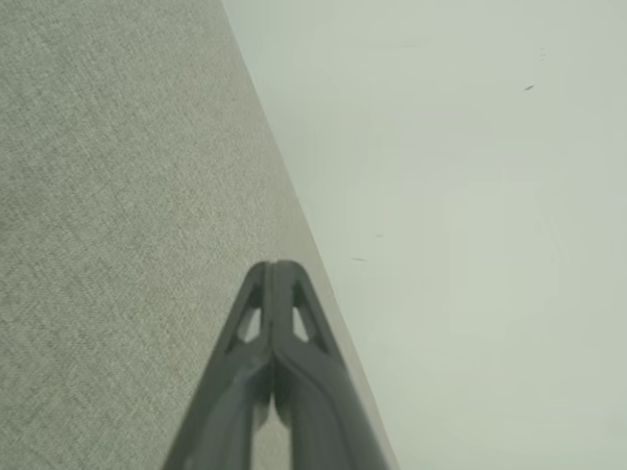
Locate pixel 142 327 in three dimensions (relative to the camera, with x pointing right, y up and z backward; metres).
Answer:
(-0.064, -0.035, -0.185)

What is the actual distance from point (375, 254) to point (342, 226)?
2.40 inches

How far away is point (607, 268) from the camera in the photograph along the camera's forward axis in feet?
2.186

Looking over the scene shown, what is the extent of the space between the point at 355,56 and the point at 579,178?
291 mm

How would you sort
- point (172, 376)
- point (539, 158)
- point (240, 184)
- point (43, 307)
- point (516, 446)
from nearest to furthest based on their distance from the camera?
point (43, 307), point (172, 376), point (240, 184), point (539, 158), point (516, 446)

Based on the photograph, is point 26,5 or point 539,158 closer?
point 26,5

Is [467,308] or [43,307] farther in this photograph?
[467,308]

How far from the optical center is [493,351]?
771mm

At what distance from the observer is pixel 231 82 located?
29.4 centimetres

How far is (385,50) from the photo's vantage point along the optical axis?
0.548 m

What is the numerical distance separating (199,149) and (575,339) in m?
0.674

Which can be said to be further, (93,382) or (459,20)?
(459,20)

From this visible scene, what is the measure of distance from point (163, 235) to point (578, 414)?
32.39 inches

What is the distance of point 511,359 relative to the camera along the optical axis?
0.773 meters

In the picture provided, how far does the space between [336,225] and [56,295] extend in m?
0.541

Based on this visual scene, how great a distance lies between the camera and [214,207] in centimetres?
24.9

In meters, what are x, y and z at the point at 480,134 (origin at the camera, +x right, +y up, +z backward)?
(0.186, 0.113, -0.589)

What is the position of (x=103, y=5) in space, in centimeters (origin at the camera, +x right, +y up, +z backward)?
(-8.1, 8.9, -18.8)

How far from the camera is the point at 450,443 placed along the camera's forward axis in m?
0.900

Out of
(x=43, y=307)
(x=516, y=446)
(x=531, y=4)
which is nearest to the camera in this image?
(x=43, y=307)

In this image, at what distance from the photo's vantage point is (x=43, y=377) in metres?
0.142

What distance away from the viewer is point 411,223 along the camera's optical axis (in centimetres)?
66.4

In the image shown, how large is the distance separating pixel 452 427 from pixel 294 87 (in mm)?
625
